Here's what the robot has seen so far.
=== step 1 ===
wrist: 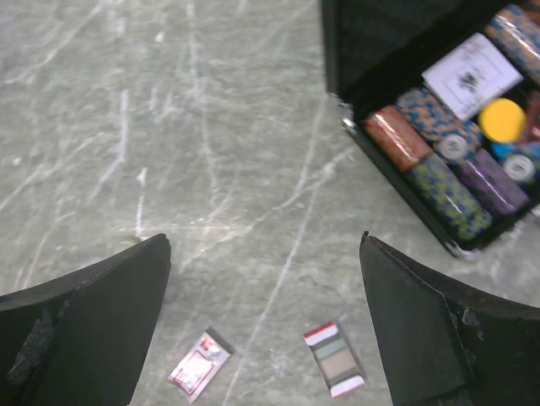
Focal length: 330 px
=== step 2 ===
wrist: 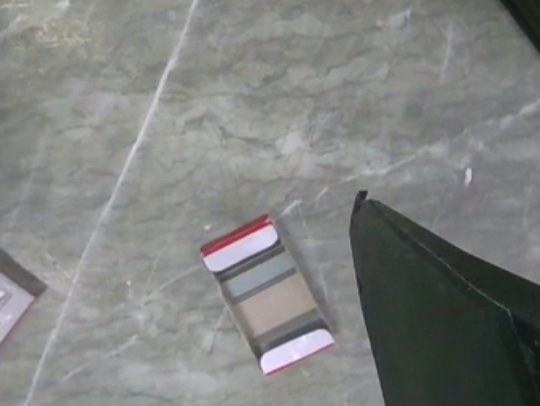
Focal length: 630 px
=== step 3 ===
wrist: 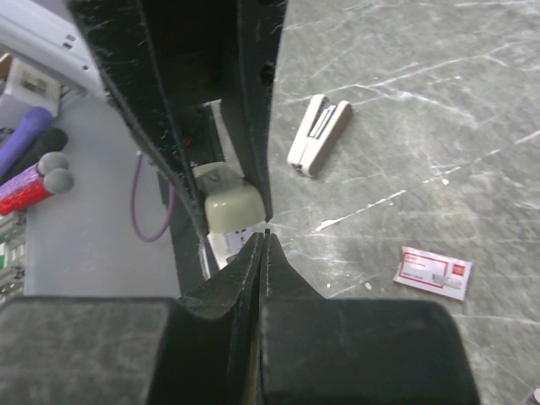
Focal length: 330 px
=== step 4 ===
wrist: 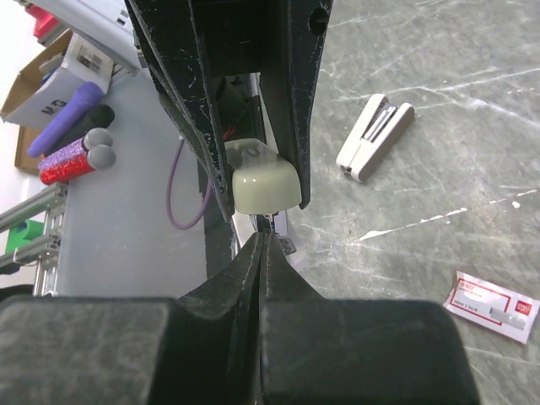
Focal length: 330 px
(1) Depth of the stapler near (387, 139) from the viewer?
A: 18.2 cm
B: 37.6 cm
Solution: B
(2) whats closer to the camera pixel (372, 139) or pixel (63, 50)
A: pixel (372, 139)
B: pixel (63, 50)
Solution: A
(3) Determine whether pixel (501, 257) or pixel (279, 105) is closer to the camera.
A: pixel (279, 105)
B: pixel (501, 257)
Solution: A
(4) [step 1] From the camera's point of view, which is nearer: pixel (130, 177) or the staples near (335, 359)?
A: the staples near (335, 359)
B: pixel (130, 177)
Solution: A
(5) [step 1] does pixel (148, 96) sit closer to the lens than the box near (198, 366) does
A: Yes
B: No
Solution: B
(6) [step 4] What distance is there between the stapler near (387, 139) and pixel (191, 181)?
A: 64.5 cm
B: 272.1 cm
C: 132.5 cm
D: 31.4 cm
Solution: D
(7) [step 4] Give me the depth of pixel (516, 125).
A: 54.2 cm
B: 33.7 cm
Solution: B
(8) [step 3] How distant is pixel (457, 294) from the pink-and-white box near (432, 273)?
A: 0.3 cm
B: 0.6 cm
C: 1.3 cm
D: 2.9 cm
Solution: D
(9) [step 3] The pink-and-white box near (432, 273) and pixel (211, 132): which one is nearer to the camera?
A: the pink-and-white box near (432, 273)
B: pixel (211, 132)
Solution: A
